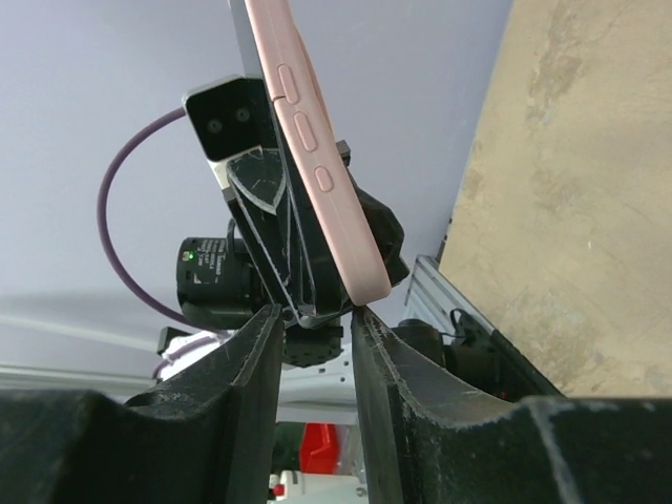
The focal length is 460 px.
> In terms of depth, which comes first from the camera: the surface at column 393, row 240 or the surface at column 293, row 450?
The surface at column 393, row 240.
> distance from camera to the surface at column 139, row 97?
27.2 in.
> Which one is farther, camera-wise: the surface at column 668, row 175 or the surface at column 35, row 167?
The surface at column 35, row 167.
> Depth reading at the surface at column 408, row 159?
29.3 in.
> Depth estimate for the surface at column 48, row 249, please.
31.7 in.
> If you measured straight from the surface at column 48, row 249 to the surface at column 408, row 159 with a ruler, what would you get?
26.0 in.
